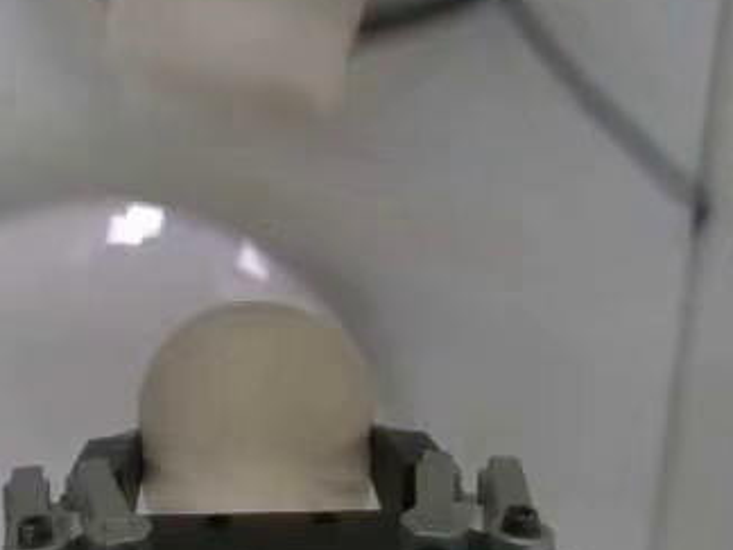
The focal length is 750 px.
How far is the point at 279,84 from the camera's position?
252 mm

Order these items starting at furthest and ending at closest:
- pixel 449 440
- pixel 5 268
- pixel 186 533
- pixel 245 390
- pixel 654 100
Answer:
pixel 654 100, pixel 449 440, pixel 5 268, pixel 245 390, pixel 186 533

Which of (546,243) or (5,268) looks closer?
(5,268)

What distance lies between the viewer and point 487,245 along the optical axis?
47.3cm

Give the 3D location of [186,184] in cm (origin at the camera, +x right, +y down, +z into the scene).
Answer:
(-10.4, -5.2, 42.2)

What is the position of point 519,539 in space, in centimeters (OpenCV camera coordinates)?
(2.9, 5.2, 15.3)

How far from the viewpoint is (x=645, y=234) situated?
0.506 metres

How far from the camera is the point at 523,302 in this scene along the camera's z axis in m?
0.477

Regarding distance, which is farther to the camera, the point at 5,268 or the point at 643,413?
the point at 643,413

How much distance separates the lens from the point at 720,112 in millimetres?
524

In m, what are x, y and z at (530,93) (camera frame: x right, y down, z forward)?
(0.100, -0.113, 0.492)

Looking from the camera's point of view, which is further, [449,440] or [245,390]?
[449,440]

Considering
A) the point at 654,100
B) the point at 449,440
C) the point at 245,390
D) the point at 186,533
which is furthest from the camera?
the point at 654,100

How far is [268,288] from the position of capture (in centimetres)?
40.9

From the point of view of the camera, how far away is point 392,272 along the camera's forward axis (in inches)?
17.86

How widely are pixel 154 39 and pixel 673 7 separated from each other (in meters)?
0.404

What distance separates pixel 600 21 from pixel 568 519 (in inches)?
12.33

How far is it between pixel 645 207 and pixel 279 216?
0.775ft

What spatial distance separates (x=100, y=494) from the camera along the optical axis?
0.158m

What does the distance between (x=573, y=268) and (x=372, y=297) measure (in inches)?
5.15

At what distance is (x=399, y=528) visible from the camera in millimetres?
159

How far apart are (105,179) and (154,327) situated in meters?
0.089

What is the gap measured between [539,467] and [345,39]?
1.019 feet
